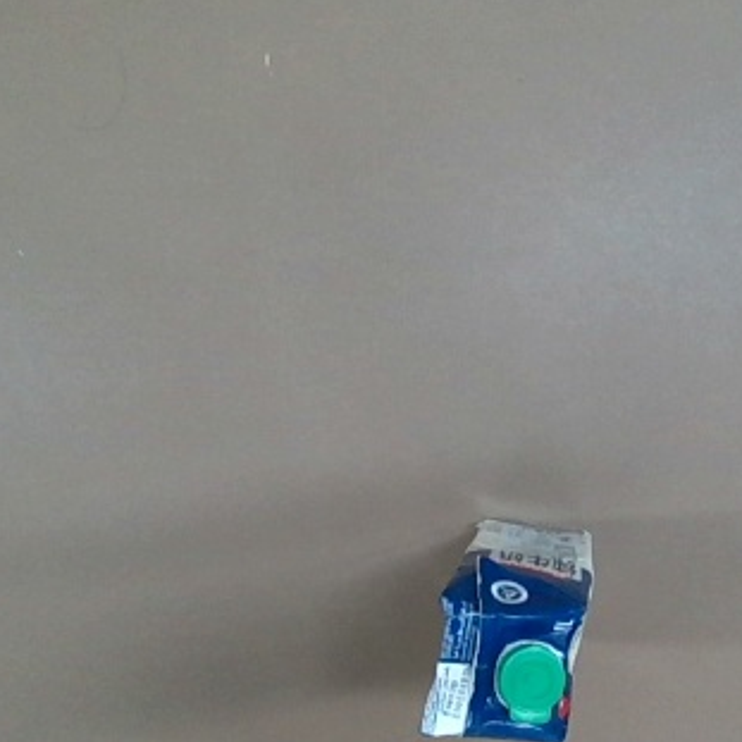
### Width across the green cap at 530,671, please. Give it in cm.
approximately 3 cm

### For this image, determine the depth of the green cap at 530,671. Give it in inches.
approximately 17 in

